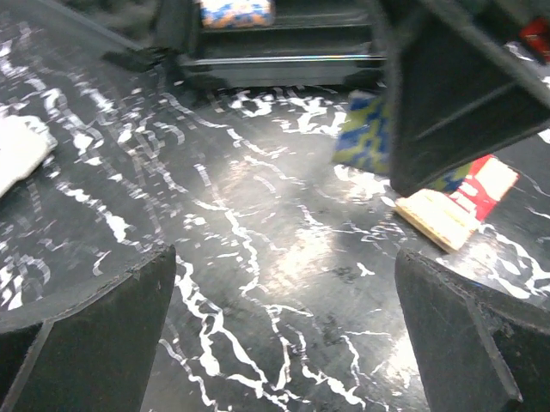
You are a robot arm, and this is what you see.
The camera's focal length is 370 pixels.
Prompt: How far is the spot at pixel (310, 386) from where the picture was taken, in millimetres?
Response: Approx. 311 millimetres.

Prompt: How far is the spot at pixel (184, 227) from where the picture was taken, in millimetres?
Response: Approx. 367 millimetres.

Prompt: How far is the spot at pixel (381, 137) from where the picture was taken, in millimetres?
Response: Approx. 177 millimetres.

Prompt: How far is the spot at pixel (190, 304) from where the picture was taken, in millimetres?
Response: Approx. 344 millimetres.

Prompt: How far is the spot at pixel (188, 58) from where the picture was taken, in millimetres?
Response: Approx. 366 millimetres.

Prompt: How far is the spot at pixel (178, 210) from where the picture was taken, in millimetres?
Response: Approx. 372 millimetres.

